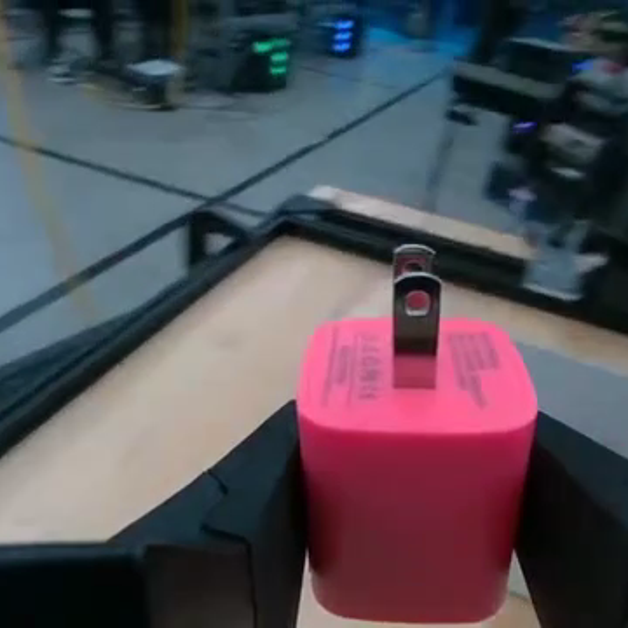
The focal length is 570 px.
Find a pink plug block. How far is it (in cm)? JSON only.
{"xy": [414, 452], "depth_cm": 7.7}
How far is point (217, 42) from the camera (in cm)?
417.4
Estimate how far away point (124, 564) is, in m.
0.035
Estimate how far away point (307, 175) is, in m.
3.151
